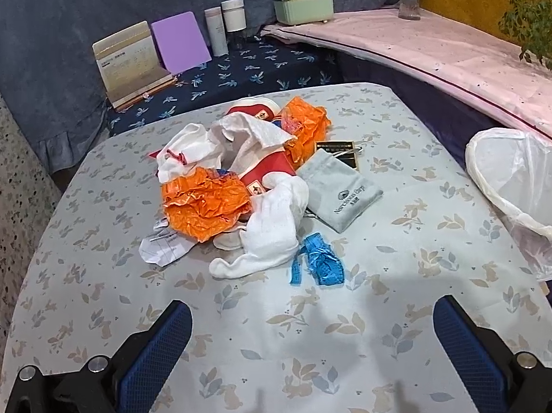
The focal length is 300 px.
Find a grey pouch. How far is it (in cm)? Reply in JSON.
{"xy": [341, 194], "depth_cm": 33.1}
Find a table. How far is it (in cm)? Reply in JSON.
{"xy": [309, 382], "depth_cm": 20.9}
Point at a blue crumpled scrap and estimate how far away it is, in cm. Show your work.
Location: (319, 262)
Edge pixels: (294, 258), (340, 259)
Apparent span = sqrt((340 - 294)^2 + (259 - 258)^2) = 46 px
Actual span: about 4.6 cm
Distance = focal length * actual span / apparent span = 300 * 4.6 / 46 = 30.0 cm
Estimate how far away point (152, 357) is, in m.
0.074
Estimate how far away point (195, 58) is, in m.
0.869
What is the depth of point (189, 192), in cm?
28.1
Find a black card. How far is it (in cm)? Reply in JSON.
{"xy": [343, 153], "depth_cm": 36.7}
